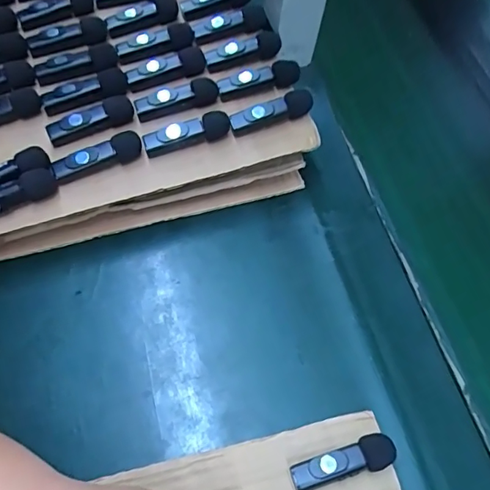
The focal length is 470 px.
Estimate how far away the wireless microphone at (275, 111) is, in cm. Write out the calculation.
Opposite edges: (230, 126), (313, 99)
Actual size parallel to the image plane: about 6.5 cm
Size in the image = sqrt((313 - 230)^2 + (126 - 99)^2) = 87 px
Distance = focal length * actual size / size in the image = 470 * 6.5 / 87 = 35.1 cm
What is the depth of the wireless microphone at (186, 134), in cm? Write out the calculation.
Opposite edges: (144, 146), (229, 121)
Actual size parallel to the image plane: about 6.6 cm
Size in the image = sqrt((229 - 144)^2 + (146 - 121)^2) = 89 px
Distance = focal length * actual size / size in the image = 470 * 6.6 / 89 = 34.9 cm
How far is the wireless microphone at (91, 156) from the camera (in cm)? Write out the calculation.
Opposite edges: (54, 177), (140, 141)
Actual size parallel to the image plane: about 6.6 cm
Size in the image = sqrt((140 - 54)^2 + (177 - 141)^2) = 93 px
Distance = focal length * actual size / size in the image = 470 * 6.6 / 93 = 33.4 cm
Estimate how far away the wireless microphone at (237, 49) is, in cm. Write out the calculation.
Opposite edges: (205, 59), (281, 41)
Actual size parallel to the image plane: about 6.3 cm
Size in the image = sqrt((281 - 205)^2 + (59 - 41)^2) = 78 px
Distance = focal length * actual size / size in the image = 470 * 6.3 / 78 = 38.0 cm
